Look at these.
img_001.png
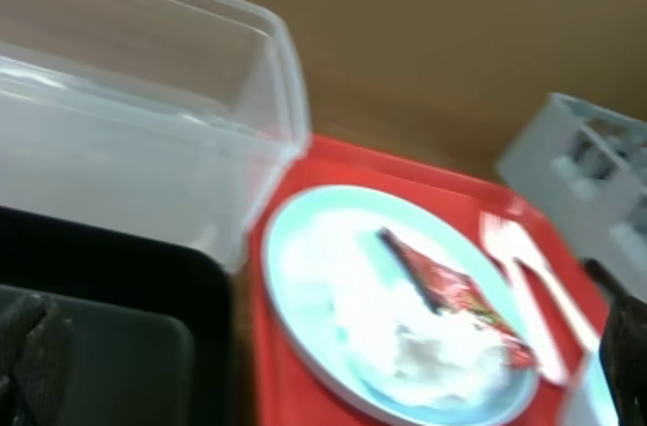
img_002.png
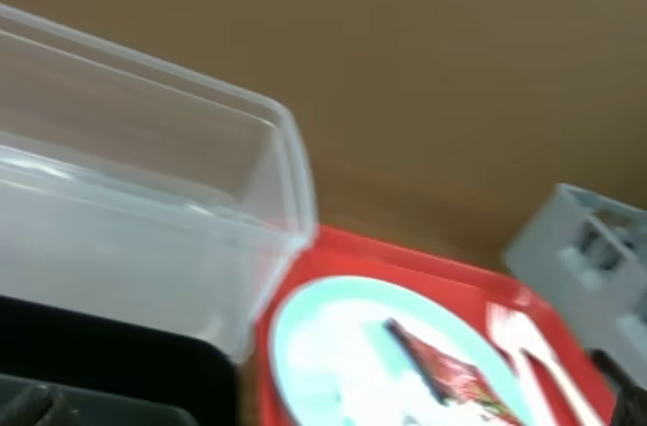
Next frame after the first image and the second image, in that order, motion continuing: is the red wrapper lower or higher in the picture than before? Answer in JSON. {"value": "lower"}
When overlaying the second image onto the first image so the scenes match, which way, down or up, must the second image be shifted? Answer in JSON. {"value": "up"}
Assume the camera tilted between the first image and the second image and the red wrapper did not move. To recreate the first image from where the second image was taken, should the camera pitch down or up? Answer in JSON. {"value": "down"}
